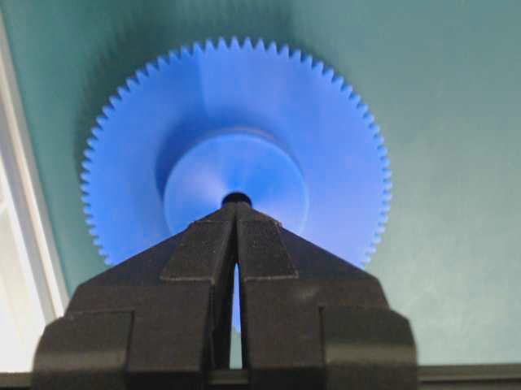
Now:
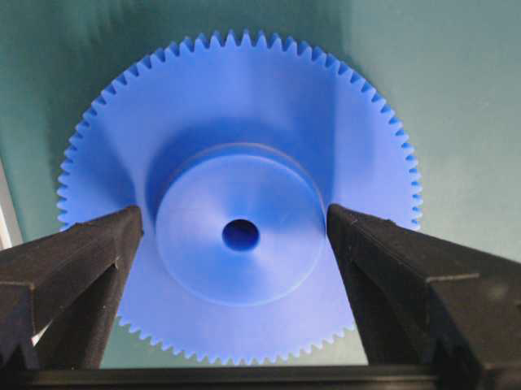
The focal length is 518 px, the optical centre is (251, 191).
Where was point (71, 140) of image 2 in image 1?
[93, 131]
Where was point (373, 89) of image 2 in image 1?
[340, 79]
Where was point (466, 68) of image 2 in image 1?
[419, 61]
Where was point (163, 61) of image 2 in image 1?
[167, 62]
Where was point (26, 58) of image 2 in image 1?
[55, 66]
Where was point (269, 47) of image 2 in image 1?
[253, 48]
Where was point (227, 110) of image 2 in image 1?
[221, 101]
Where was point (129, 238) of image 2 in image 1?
on the gripper
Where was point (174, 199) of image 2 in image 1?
[179, 175]
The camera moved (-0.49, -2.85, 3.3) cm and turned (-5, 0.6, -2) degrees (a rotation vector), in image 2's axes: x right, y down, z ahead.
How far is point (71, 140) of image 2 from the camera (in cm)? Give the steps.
Same point in image 1: (93, 131)
Lens distortion: small
Corrected for the turn = (93, 131) rotated by (5, -0.6, 2) degrees = (88, 79)
Disparity in y = 79 − 140 = -61 px
Pixels from centre = 79 − 191 = -112 px
Depth = (focal length × move down − pixels from centre × move ahead) ÷ disparity = (518 × (-2.85) − (-112) × 3.3) ÷ (-61) = (-1476.3 − (-369.6)) ÷ (-61) = -1106.7 ÷ (-61) = 18.1 cm
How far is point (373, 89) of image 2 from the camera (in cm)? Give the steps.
Same point in image 1: (340, 79)
Lens distortion: small
Corrected for the turn = (340, 79) rotated by (5, -0.6, 2) degrees = (341, 34)
Disparity in y = 34 − 89 = -55 px
Pixels from centre = 34 − 191 = -157 px
Depth = (focal length × move down − pixels from centre × move ahead) ÷ disparity = (518 × (-2.85) − (-157) × 3.3) ÷ (-55) = (-1476.3 − (-518.1)) ÷ (-55) = -958.2 ÷ (-55) = 17.4 cm
